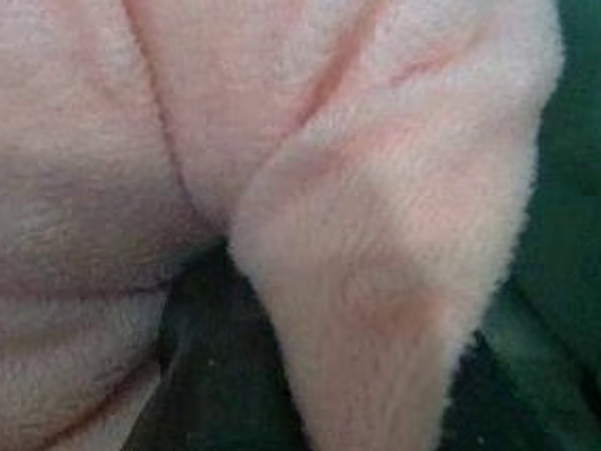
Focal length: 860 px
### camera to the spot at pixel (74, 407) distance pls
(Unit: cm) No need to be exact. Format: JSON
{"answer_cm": 9}

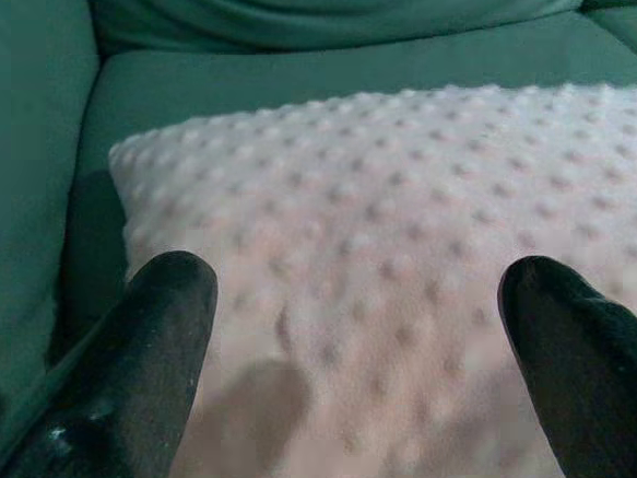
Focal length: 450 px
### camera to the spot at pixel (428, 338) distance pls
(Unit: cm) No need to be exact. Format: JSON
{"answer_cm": 14}

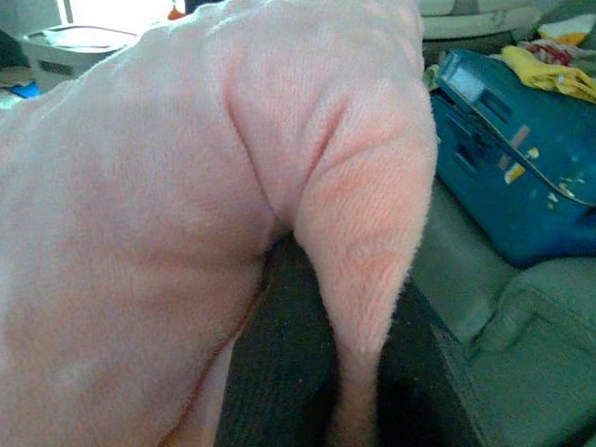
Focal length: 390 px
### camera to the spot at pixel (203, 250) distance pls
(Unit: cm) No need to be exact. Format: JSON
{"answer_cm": 8}

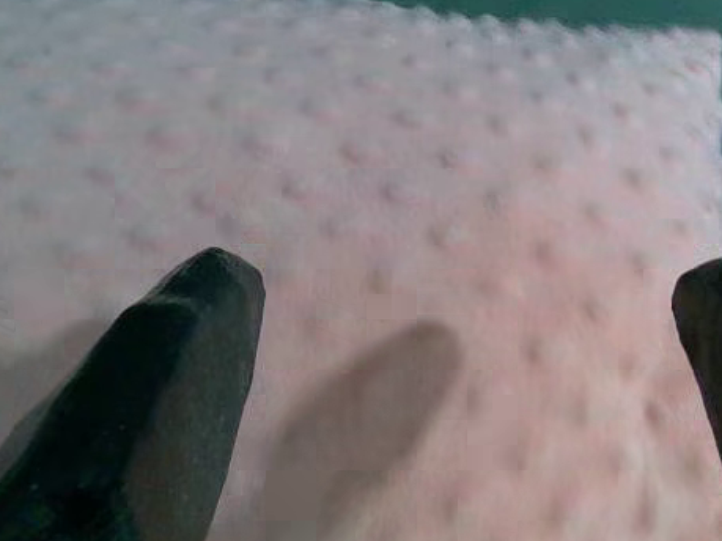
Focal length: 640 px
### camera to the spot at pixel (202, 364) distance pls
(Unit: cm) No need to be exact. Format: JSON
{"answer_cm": 8}

